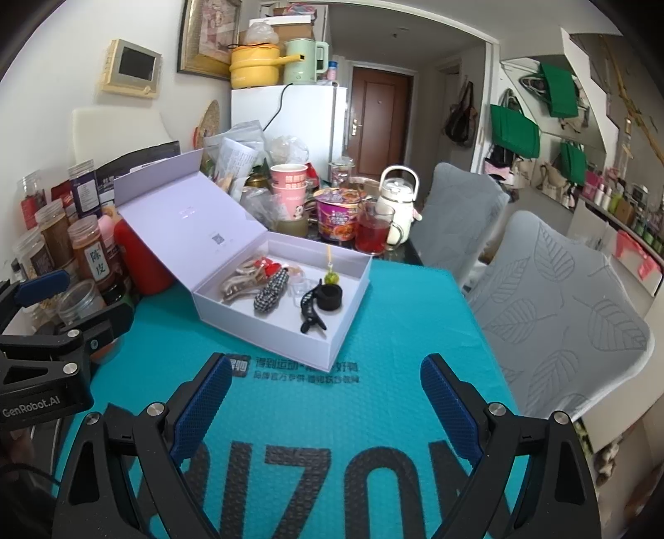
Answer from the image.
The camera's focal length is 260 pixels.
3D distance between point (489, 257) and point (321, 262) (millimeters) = 1977
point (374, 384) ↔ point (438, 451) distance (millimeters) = 123
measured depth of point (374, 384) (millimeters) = 308
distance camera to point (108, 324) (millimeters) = 95
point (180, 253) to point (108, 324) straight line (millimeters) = 299
